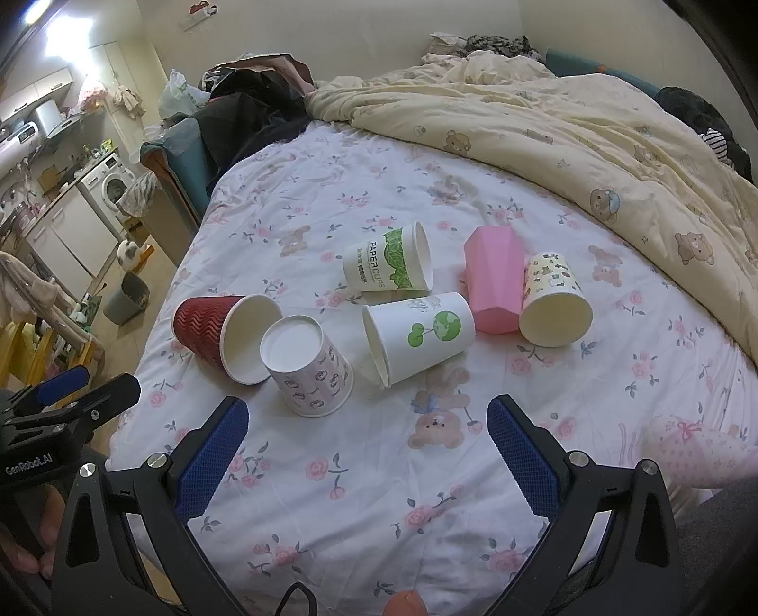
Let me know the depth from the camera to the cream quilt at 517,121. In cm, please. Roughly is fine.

40 centimetres

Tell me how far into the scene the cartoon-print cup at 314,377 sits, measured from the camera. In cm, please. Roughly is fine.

21 centimetres

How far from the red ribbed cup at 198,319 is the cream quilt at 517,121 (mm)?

599 millimetres

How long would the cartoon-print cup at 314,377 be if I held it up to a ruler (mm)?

91 millimetres

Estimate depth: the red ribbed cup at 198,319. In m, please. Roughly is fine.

0.25 metres

